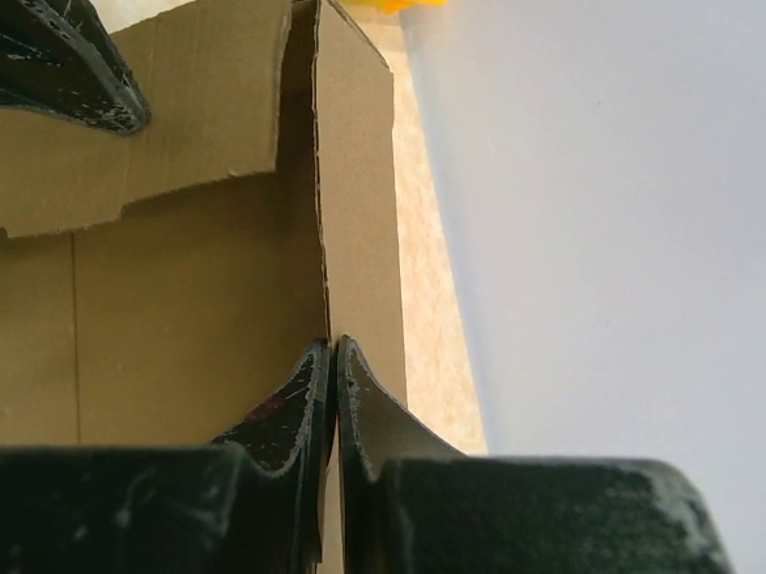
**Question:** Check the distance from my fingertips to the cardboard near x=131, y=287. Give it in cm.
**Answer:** roughly 14.0 cm

